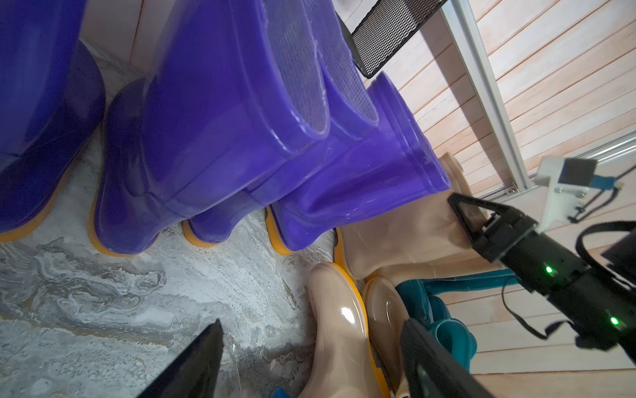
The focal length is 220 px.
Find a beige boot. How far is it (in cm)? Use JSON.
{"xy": [345, 372], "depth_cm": 27.9}
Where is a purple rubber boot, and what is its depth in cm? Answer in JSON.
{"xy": [387, 171], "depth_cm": 26.7}
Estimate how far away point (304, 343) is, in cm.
34.5
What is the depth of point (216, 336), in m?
0.087
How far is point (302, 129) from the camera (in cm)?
8.1
